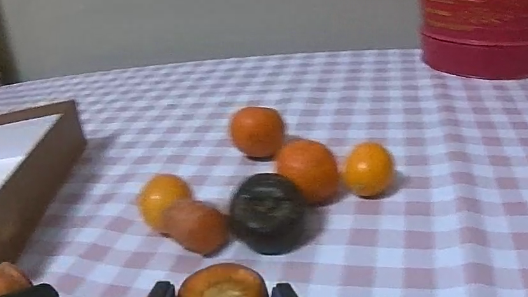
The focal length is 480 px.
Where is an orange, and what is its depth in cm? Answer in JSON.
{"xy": [307, 164], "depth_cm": 26.4}
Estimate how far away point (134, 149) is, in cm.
39.8
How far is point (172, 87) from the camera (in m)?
0.545
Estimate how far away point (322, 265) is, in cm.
22.7
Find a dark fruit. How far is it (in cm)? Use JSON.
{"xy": [268, 210], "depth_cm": 23.9}
